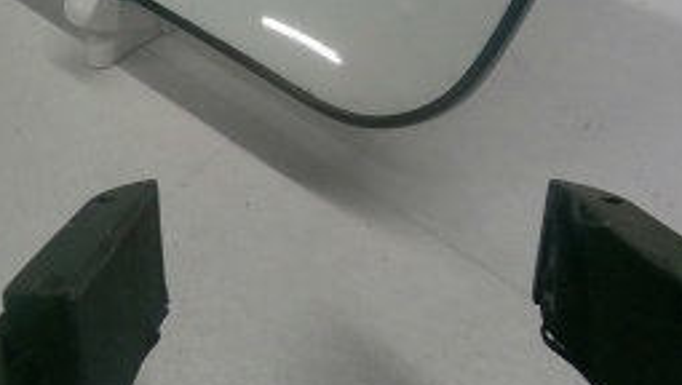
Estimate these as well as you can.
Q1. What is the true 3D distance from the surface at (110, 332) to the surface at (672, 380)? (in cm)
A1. 7.0 centimetres or so.

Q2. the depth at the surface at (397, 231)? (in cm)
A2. Looks like 16.5 centimetres.

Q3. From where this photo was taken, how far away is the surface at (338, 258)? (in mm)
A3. Depth: 158 millimetres.

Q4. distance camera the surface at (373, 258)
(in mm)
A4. Looks like 159 millimetres.

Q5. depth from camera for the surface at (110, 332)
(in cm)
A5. Roughly 7.3 centimetres from the viewpoint.

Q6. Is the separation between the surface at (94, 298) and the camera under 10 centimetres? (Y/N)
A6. Y.

